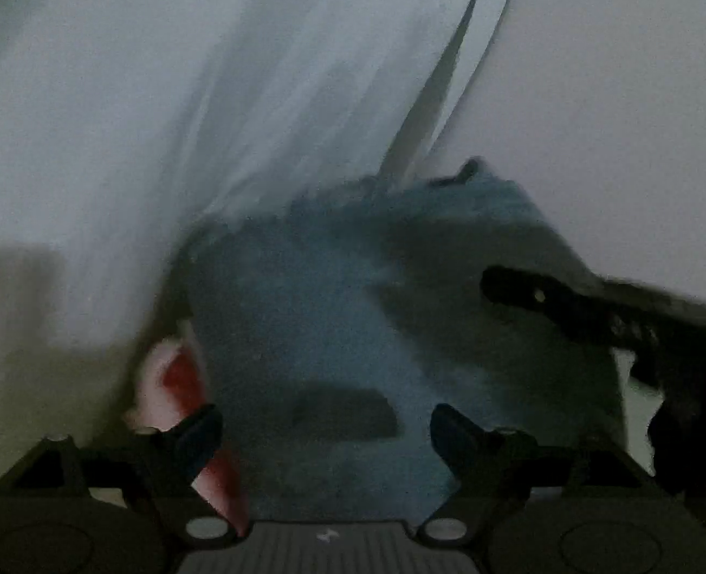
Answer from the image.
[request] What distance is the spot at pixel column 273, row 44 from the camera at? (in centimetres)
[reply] I'd estimate 21.9 centimetres.
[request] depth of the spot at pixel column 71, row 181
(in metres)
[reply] Approximately 0.184 metres.
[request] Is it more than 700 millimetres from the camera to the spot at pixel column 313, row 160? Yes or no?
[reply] no
